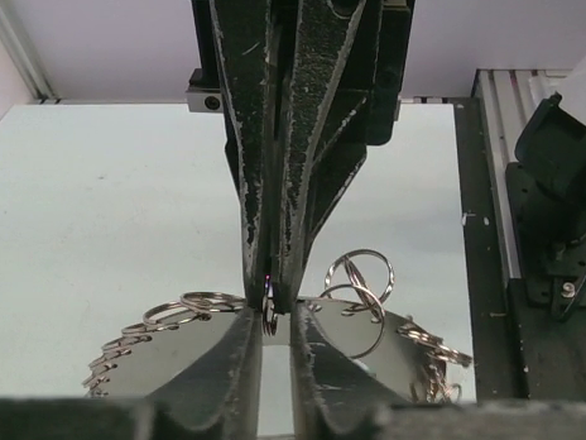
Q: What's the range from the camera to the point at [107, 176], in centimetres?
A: Around 67.2 centimetres
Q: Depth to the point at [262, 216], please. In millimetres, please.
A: Around 130 millimetres
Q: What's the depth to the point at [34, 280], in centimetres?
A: Around 55.9 centimetres
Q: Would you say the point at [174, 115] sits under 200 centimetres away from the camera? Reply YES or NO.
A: YES
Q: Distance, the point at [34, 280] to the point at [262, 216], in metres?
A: Around 0.524 metres
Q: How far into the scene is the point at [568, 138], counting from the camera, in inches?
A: Around 16.4 inches
